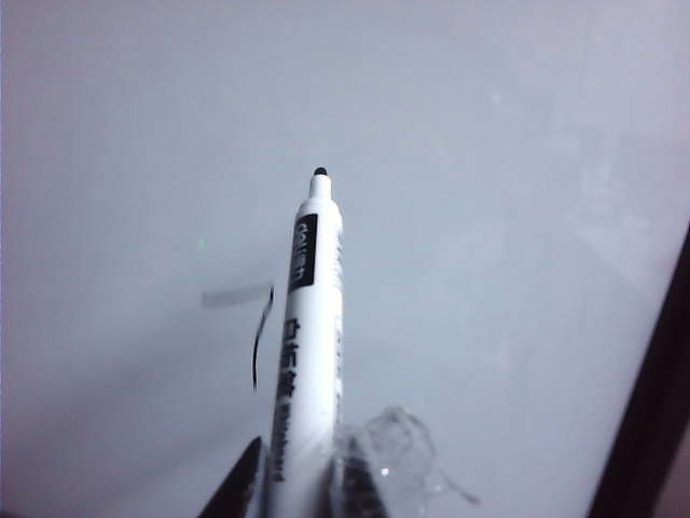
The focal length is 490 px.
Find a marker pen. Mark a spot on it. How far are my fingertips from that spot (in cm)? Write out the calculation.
Where the fingertips would meet: pixel (305, 448), depth ≈ 9.6 cm
Marker pen: pixel (309, 385), depth ≈ 10.0 cm
Ahead = object depth − fingertip depth = 10.0 − 9.6 = 0.4 cm
Right of the fingertips ≈ 0.1 cm
Down from the fingertips ≈ -1.1 cm
Total distance = √(ahead² + right² + down²) = √(0.4² + 0.1² + (-1.1)²) = 1.2 cm
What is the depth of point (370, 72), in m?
0.340
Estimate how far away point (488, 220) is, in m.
0.348
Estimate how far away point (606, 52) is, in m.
0.305
